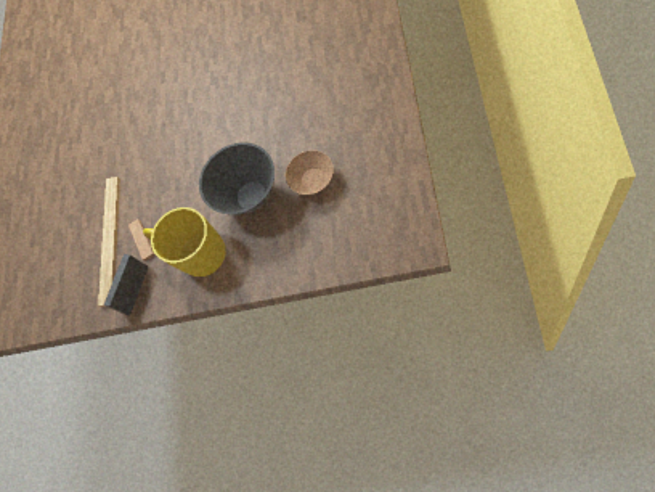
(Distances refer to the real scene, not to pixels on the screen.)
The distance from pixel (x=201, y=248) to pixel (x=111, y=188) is 11 inches.
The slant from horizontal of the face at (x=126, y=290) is 89 degrees.
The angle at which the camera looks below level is 64 degrees.
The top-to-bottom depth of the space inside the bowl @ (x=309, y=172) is 1 inch.
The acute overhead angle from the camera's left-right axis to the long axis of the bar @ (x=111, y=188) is 85 degrees.
